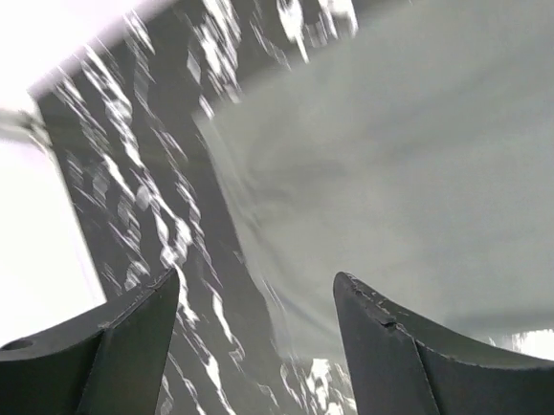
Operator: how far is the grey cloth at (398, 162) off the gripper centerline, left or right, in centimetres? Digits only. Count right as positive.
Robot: 12.4
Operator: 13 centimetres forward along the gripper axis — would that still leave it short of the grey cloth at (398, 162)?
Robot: yes
